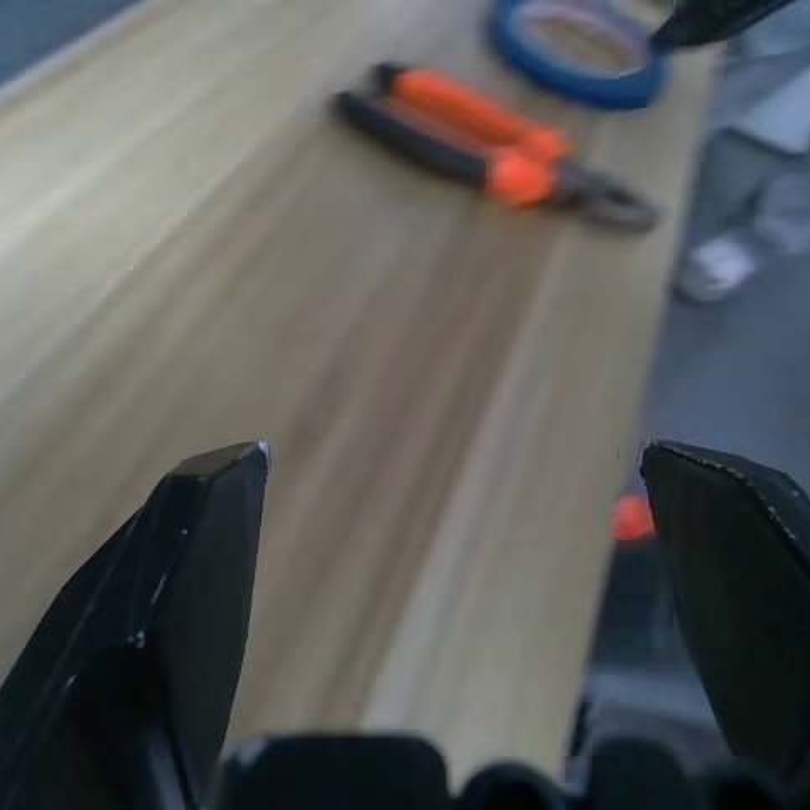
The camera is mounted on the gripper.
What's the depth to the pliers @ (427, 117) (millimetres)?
325 millimeters
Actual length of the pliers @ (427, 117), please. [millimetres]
153 millimeters
